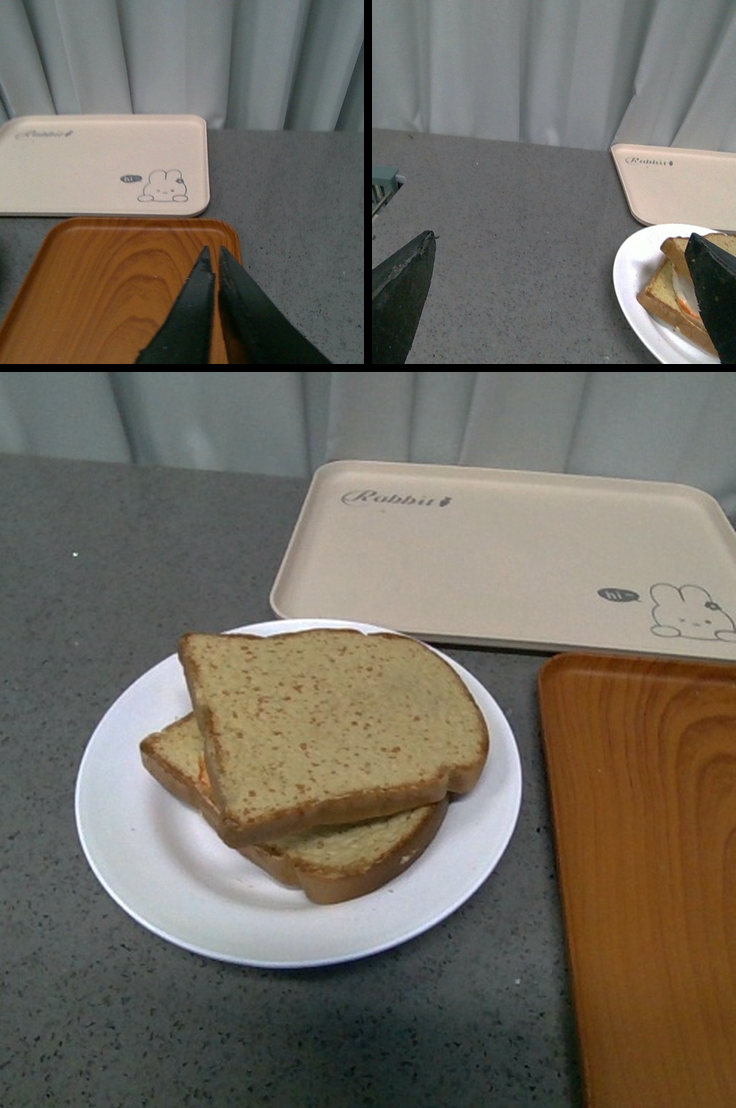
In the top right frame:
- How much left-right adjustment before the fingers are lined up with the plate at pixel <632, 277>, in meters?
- 0.109 m to the right, more or less.
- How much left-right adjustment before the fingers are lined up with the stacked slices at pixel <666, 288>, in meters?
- 0.137 m to the right, more or less.
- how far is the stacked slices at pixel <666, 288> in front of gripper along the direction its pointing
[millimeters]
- 146 mm along the approach axis.
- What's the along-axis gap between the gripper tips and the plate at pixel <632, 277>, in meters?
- Looks like 0.170 m.
